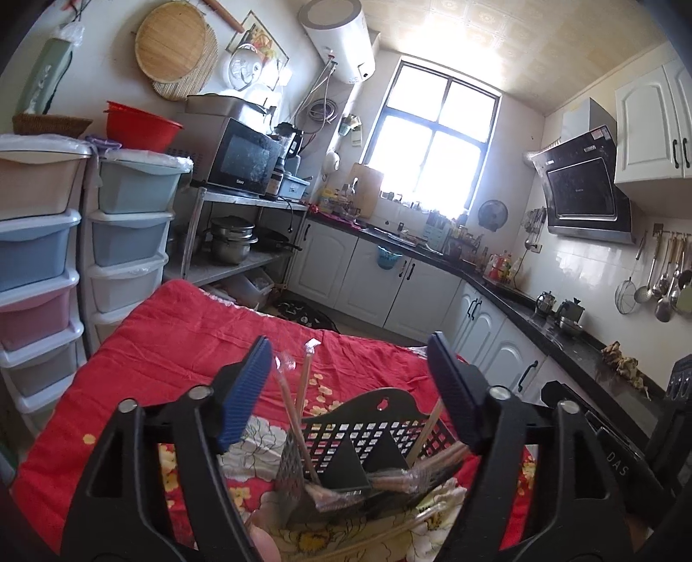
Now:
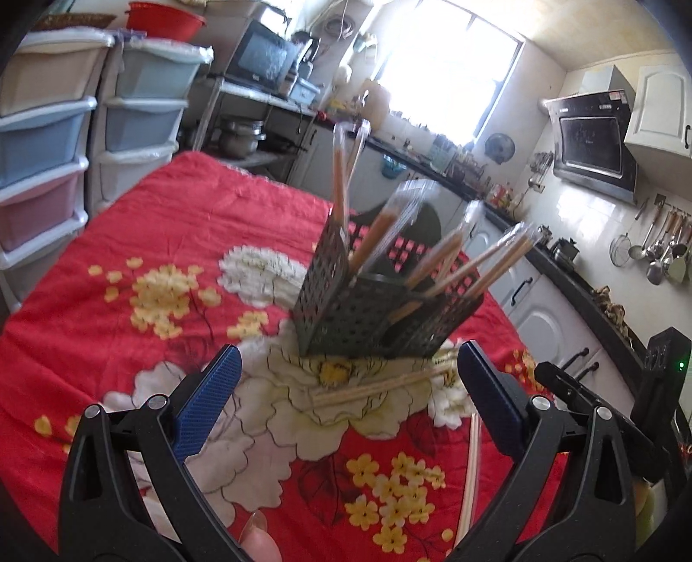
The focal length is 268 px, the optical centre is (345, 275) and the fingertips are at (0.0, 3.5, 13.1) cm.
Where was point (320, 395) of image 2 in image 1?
[300, 559]
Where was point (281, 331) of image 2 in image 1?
[263, 505]
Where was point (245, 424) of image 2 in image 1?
out of view
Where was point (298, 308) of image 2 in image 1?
[279, 480]
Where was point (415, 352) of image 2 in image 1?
[397, 507]
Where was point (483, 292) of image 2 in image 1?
[462, 458]
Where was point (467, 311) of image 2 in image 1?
[450, 472]
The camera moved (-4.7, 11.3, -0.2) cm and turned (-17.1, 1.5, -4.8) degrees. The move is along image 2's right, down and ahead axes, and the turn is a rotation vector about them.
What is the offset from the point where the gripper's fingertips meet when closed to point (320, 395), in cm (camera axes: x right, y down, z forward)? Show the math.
Same point in image 1: (300, 559)
Lens distortion: too large to triangulate
Estimated depth ≈ 21.0 cm
Right of the camera ≈ -2.1 cm
Down from the camera ≈ 10.2 cm
From the fingertips = (right, down, depth) - fingertips = (-2.1, 10.2, 21.0) - (0.0, 3.5, 13.1) = (-2.1, 6.7, 7.9) cm
Between the fingers? no
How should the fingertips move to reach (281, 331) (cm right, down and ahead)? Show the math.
Same point in image 1: (263, 505)
Lens distortion: too large to triangulate
Estimated depth ≈ 25.4 cm
Right of the camera ≈ -6.3 cm
Down from the camera ≈ 5.5 cm
From the fingertips = (right, down, depth) - fingertips = (-6.3, 5.5, 25.4) - (0.0, 3.5, 13.1) = (-6.3, 2.0, 12.3) cm
Between the fingers? no
